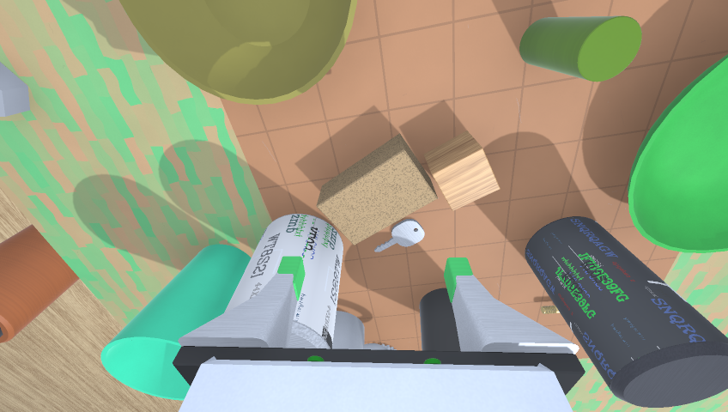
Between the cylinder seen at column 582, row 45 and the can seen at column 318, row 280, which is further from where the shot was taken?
The can.
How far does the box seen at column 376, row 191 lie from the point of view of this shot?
~201 mm.
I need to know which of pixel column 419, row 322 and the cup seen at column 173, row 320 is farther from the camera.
Pixel column 419, row 322.
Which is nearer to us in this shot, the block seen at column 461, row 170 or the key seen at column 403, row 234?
The block.
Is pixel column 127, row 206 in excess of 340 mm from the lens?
Nope.
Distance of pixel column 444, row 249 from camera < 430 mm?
Yep.
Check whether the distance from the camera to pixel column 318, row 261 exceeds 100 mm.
Yep.
